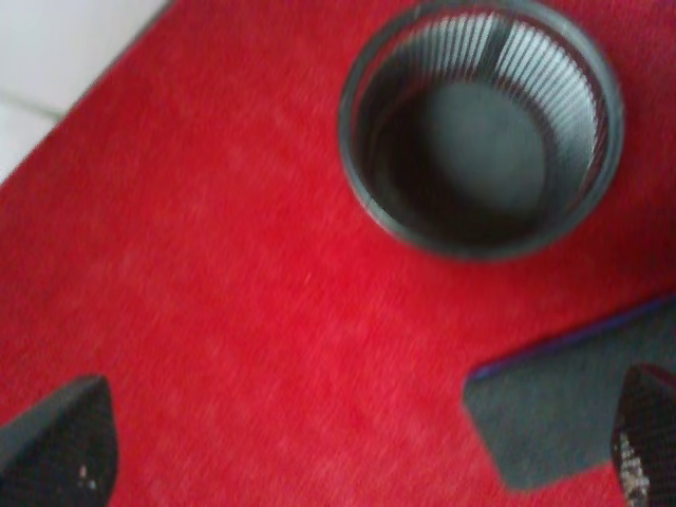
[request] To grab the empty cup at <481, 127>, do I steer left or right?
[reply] From what I can see, right.
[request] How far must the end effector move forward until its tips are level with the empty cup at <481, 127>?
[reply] Close to 173 mm.
